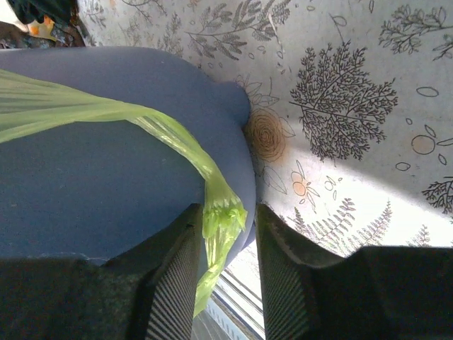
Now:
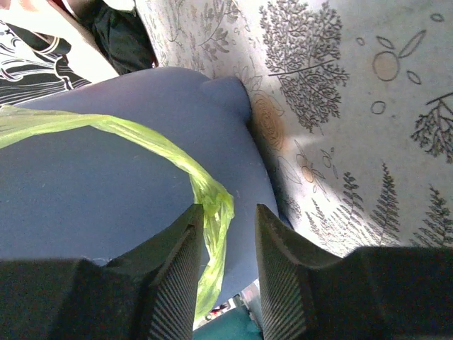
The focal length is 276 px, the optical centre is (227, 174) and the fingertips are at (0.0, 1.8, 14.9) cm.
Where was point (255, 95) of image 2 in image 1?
[260, 110]
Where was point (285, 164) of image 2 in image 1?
[272, 174]
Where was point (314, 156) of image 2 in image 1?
[315, 178]
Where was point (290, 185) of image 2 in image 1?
[270, 192]
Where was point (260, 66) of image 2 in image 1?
[280, 91]
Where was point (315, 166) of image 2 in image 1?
[312, 185]
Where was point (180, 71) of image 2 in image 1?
[183, 63]
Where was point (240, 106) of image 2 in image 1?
[243, 115]
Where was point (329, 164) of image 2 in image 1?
[330, 188]
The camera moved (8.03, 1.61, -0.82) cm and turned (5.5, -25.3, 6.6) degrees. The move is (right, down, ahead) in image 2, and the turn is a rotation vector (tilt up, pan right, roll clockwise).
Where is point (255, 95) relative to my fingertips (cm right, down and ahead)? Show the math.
Match in image 1: (260, 110)
Lens distortion: small
Corrected for the turn = (260, 110) rotated by (-5.5, 25.3, -6.6) degrees = (390, 118)
Parallax in x = 390 − 255 = 135 px
Pixels from centre = 390 − 227 = 163 px
Depth = (focal length × move right − pixels from centre × move ahead) ÷ parallax = (276 × 8.03 − 163 × (-0.82)) ÷ 135 = (2216.28 − (-133.66)) ÷ 135 = 2349.94 ÷ 135 = 17.4 cm
Right of the camera = (x − centre x) × depth ÷ focal length = (255 − 227) × 17.4 ÷ 276 = 1.8 cm
Down from the camera = (y − centre y) × depth ÷ focal length = (95 − 174) × 17.4 ÷ 276 = -5.0 cm
Offset = (right, down, depth) − fingertips = (1.8, -5.0, 17.4) − (0.0, 1.8, 14.9) = (1.8, -6.8, 2.5) cm
Is that point where the fingertips would close? no
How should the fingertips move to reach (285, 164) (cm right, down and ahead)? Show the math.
Match in image 1: (272, 174)
Lens distortion: small
Corrected for the turn = (272, 174) rotated by (-5.5, 25.3, -6.6) degrees = (419, 189)
Parallax in x = 419 − 285 = 134 px
Pixels from centre = 419 − 227 = 192 px
Depth = (focal length × move right − pixels from centre × move ahead) ÷ parallax = (276 × 8.03 − 192 × (-0.82)) ÷ 134 = (2216.28 − (-157.44)) ÷ 134 = 2373.72 ÷ 134 = 17.7 cm
Right of the camera = (x − centre x) × depth ÷ focal length = (285 − 227) × 17.7 ÷ 276 = 3.7 cm
Down from the camera = (y − centre y) × depth ÷ focal length = (164 − 174) × 17.7 ÷ 276 = -0.6 cm
Offset = (right, down, depth) − fingertips = (3.7, -0.6, 17.7) − (0.0, 1.8, 14.9) = (3.7, -2.4, 2.8) cm
Is that point where the fingertips would close? no
